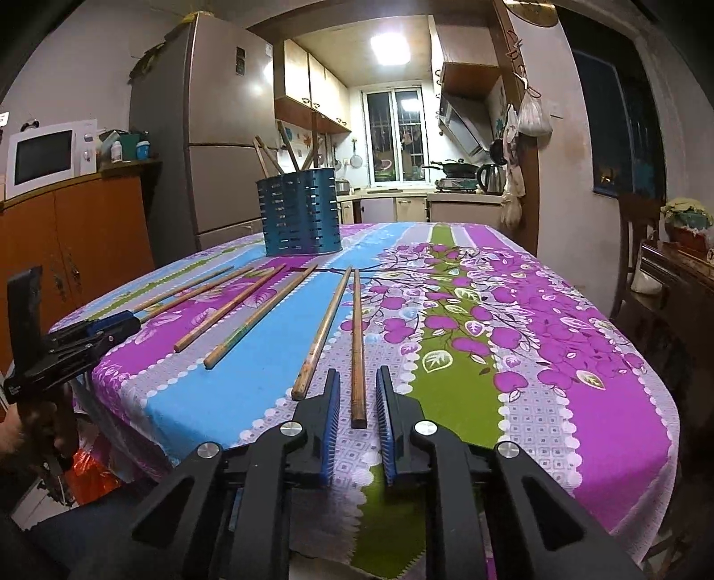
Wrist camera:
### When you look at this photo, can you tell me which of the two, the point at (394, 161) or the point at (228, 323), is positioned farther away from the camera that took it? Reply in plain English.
The point at (394, 161), by depth.

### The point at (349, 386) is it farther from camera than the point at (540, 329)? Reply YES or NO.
NO

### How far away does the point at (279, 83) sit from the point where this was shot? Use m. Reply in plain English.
The point at (279, 83) sits about 1.536 m away.

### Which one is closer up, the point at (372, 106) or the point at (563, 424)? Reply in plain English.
The point at (563, 424) is closer.

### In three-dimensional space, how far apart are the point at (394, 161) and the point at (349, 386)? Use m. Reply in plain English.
The distance is about 3.694 m.

